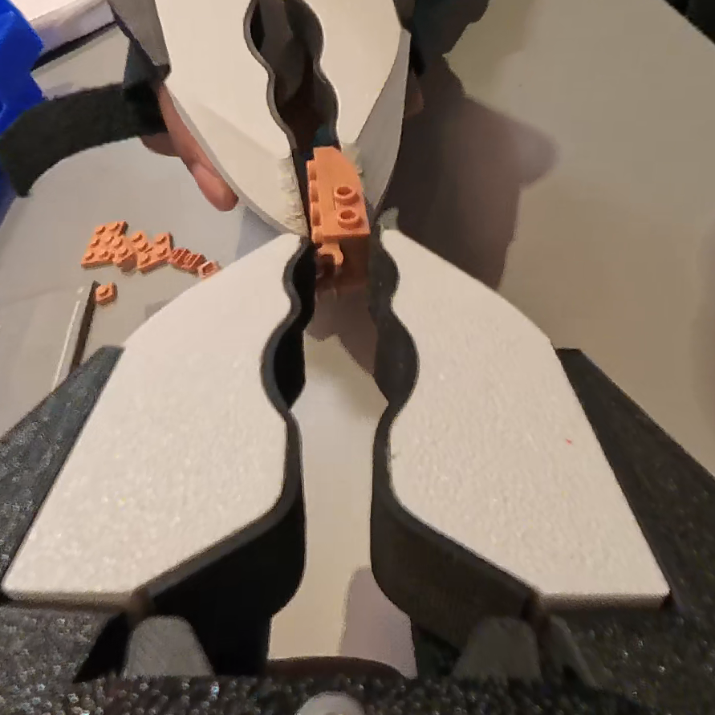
Looking at this photo, what's the depth of the orange brick assembly located at column 339, row 204? I need it in cm.
13.5 centimeters
Which is nearer to us in this shot, pixel column 297, row 198 or pixel column 160, row 439?
Pixel column 160, row 439
between pixel column 603, row 349 and pixel column 601, row 563 which is further from camera
Pixel column 603, row 349
How far do you reckon the orange brick assembly located at column 339, row 204 is from pixel column 160, row 439? I need it in cm.
7.2 centimeters
Hey, which is nearer the camera, pixel column 22, row 551 or pixel column 144, row 92?
Pixel column 22, row 551
